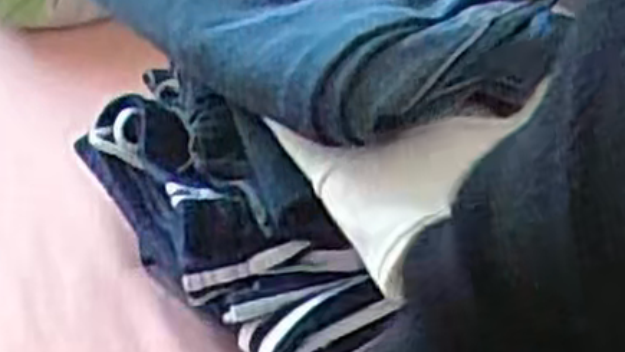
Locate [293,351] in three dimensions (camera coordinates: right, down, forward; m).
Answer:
(-0.009, 0.095, 0.605)

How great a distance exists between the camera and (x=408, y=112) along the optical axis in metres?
0.564

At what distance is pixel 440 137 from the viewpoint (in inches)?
22.88

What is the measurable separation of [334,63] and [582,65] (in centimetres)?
15.5

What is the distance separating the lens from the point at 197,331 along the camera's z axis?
2.447ft

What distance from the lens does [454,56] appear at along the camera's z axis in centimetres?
57.3

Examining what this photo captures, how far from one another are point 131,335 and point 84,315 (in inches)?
1.68

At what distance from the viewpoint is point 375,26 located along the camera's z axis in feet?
1.907

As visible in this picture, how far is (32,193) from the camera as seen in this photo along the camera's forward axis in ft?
2.865

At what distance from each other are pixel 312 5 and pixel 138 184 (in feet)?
0.561

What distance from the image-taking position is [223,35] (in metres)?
0.601

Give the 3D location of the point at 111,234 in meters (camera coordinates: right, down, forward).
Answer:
(-0.145, 0.042, 0.815)

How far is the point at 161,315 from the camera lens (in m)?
0.761

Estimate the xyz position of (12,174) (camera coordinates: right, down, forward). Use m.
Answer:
(-0.237, -0.003, 0.892)

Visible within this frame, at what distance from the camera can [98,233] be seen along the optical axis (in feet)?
2.701
